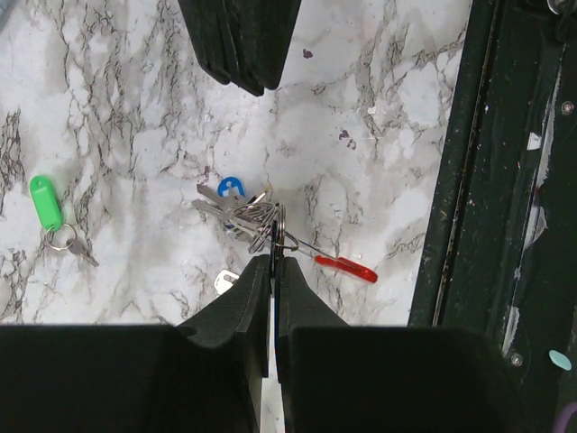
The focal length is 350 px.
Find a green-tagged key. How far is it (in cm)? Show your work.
Pixel: (42, 194)
Edges: (37, 176), (54, 230)
Apparent size = √((54 − 37)² + (230 − 176)²) = 57 px
True size ≈ 4.9 cm
Distance = focal length × true size ÷ apparent size = 350 × 4.9 ÷ 57 = 30.1 cm
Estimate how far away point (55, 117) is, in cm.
30.5
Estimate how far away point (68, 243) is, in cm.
30.6
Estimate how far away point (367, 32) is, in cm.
31.8
